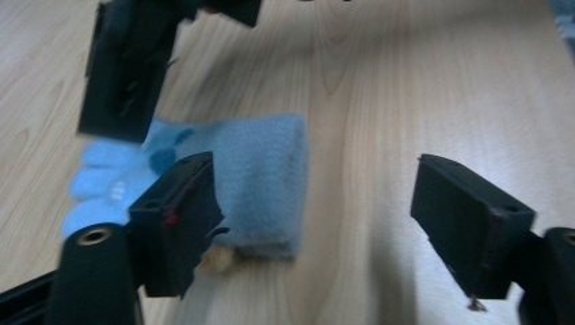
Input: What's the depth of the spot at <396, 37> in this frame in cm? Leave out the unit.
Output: 19.2
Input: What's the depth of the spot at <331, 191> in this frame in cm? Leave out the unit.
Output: 14.3
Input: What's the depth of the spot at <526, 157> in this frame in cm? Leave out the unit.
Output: 13.3
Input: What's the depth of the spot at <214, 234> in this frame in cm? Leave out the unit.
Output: 12.1
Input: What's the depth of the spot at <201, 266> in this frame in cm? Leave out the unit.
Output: 13.6
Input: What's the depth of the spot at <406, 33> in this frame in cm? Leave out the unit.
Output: 19.3
